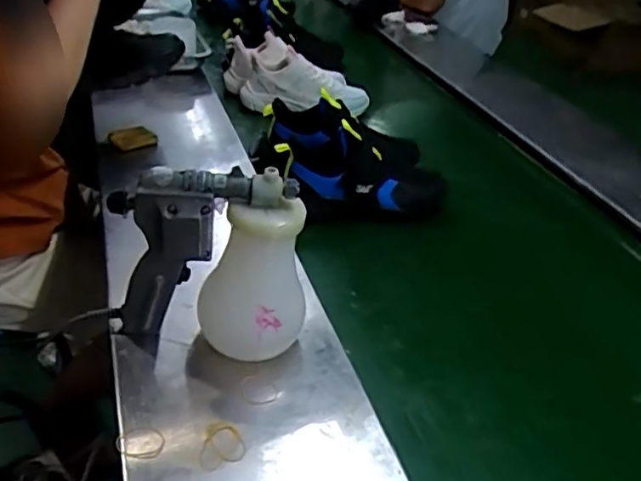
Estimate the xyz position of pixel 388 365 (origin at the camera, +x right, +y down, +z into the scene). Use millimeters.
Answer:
(78, 143, 701)

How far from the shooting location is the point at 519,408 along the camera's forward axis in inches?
26.26

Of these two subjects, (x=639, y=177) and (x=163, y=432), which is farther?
(x=639, y=177)

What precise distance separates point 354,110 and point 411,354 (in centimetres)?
57.7

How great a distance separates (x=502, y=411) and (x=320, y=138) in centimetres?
46.4

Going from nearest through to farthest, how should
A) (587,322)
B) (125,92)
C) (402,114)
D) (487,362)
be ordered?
(487,362)
(587,322)
(125,92)
(402,114)

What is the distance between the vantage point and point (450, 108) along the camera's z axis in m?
1.37

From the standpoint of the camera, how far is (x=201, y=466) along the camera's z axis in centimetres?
53.0

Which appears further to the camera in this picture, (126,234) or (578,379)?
(578,379)

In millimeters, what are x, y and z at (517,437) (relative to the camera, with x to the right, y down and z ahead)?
(203, 203, 632)

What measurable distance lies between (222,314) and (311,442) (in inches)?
5.91

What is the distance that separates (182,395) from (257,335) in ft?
0.30

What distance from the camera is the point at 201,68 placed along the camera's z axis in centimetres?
113.7

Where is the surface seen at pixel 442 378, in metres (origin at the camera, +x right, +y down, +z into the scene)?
(0.137, 0.155, 0.690)

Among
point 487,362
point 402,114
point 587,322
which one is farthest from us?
point 402,114

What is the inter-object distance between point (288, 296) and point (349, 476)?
0.17 m

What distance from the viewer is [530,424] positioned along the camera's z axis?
2.132 ft

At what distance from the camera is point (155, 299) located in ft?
2.02

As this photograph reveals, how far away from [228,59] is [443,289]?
0.64m

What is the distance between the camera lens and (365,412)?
59.6 cm

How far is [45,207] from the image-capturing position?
35.66 inches

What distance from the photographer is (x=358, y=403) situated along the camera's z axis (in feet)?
1.98

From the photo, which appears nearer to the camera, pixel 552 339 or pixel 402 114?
pixel 552 339
